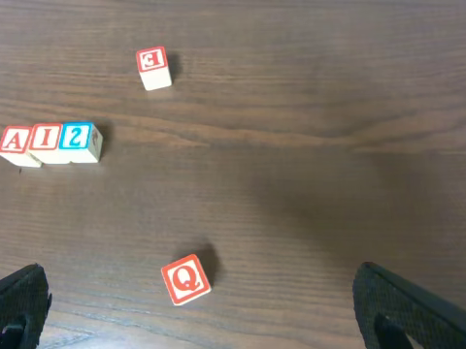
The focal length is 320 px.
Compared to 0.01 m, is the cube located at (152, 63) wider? Yes.
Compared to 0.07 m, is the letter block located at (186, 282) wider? No.
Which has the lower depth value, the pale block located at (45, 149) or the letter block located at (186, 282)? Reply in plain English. The closer one is the letter block.
